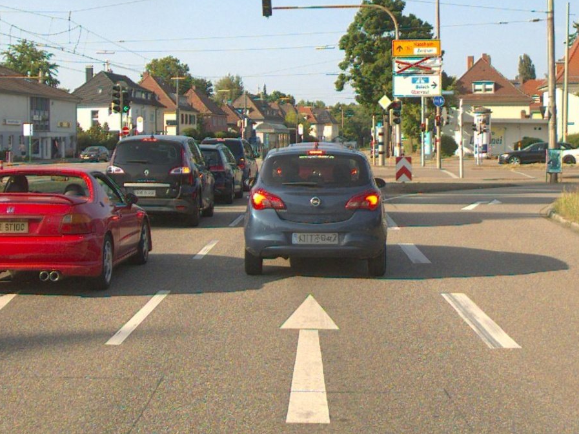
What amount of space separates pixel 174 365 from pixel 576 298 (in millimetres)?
5006

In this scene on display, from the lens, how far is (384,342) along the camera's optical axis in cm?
828

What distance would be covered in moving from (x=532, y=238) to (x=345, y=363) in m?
11.0

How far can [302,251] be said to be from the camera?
1187 centimetres

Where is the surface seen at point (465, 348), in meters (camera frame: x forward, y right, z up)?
(8.03, 1.34, -0.96)

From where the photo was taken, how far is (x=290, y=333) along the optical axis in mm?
8607

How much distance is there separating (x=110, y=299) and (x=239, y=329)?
6.68ft

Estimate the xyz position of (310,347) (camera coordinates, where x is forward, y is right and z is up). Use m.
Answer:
(7.95, 0.16, -0.94)

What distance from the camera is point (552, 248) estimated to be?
15.9 metres

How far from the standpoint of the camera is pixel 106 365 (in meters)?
7.29

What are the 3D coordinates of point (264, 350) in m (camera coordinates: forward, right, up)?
(7.85, -0.18, -0.95)

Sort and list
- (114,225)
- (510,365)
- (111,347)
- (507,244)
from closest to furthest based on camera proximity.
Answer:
(510,365) → (111,347) → (114,225) → (507,244)

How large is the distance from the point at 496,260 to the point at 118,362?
7878mm

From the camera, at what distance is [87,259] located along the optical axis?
10446 mm

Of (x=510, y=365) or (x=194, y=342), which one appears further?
(x=194, y=342)

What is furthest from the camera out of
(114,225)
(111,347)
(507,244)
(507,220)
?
(507,220)

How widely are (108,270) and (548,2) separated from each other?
33313mm

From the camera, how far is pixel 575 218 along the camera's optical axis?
20.8m

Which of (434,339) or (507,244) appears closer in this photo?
(434,339)

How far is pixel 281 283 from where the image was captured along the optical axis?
1155cm

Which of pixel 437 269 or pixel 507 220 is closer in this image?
pixel 437 269

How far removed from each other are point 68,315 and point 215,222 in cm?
1093

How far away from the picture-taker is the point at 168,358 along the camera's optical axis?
7.59 meters
